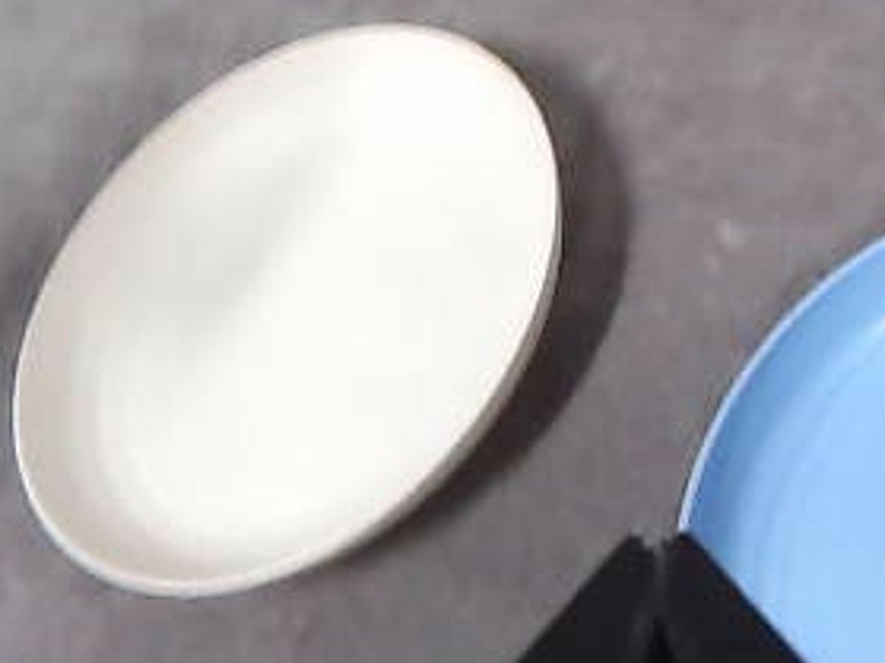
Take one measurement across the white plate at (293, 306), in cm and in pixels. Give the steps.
Physical size ≈ 19.4 cm
Edge pixels: (57, 543), (519, 81)
Size in the image = √((519 − 57)² + (543 − 81)²) = 653 px
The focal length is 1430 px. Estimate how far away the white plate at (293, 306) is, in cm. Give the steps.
Distance = focal length × physical size / size in the image = 1430 × 19.4 / 653 = 42.5 cm
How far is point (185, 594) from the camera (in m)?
0.400
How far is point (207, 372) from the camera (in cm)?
46.9
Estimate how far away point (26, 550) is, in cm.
47.1
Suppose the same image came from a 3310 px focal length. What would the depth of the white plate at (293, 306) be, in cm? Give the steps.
Distance = focal length × physical size / size in the image = 3310 × 19.4 / 653 = 98.3 cm
